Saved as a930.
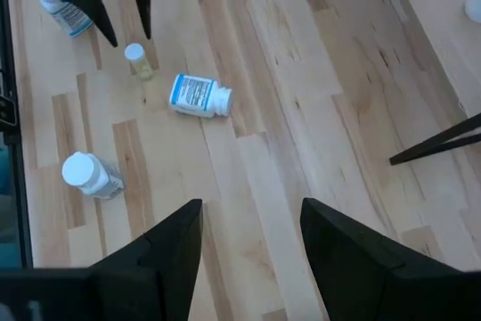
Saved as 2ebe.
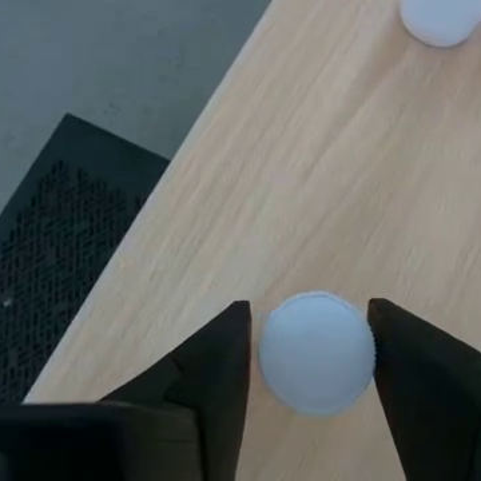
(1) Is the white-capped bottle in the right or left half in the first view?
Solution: left
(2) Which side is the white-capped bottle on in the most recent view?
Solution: right
